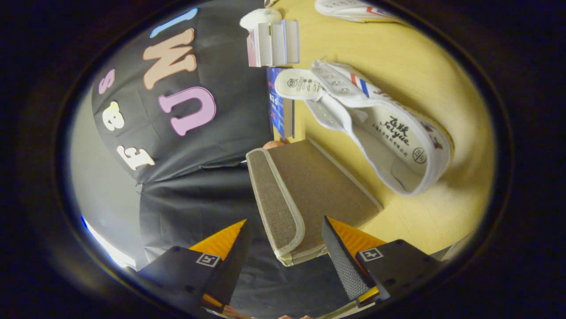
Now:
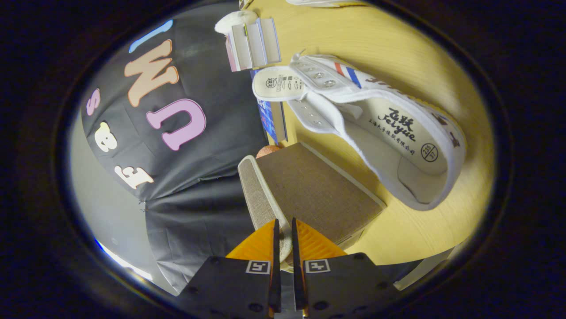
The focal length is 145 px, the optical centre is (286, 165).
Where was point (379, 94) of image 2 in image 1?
[382, 104]
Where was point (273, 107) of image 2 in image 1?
[285, 104]
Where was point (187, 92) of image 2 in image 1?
[201, 81]
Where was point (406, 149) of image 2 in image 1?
[401, 151]
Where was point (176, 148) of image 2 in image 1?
[182, 133]
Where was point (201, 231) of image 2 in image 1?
[195, 218]
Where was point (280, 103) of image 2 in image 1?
[292, 101]
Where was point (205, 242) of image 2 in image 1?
[198, 229]
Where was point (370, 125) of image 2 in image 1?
[372, 129]
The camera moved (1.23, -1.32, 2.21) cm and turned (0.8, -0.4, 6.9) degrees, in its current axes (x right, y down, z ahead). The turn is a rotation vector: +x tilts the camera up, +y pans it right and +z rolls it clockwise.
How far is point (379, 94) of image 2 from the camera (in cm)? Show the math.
In image 1: (382, 104)
Lens distortion: too large to triangulate
Estimated depth ≈ 6.2 cm
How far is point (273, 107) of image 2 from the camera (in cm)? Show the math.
In image 1: (285, 104)
Lens distortion: too large to triangulate
Estimated depth ≈ 37.7 cm
